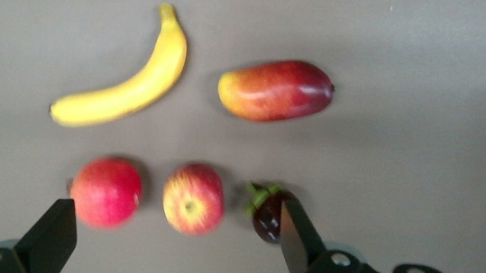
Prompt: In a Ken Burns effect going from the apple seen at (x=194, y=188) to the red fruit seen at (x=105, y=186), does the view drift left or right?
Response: Left

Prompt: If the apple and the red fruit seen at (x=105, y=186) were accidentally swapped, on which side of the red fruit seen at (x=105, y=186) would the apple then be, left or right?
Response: Left

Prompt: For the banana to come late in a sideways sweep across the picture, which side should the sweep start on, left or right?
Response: Right

